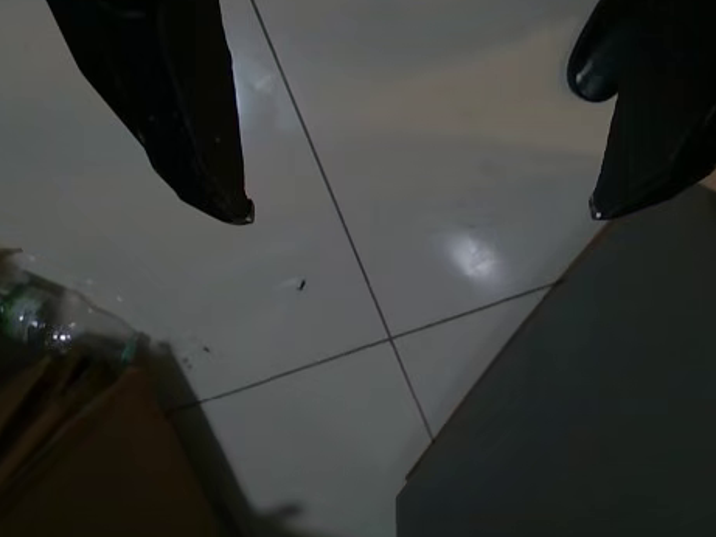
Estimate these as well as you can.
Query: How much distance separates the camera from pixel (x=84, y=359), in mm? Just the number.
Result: 751
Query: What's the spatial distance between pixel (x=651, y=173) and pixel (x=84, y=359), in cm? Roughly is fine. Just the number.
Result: 77
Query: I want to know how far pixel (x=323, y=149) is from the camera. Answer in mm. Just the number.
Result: 684
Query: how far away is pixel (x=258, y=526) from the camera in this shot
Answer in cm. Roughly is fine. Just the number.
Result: 88
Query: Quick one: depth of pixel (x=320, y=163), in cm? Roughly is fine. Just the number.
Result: 69
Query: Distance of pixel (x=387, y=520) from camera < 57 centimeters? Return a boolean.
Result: False
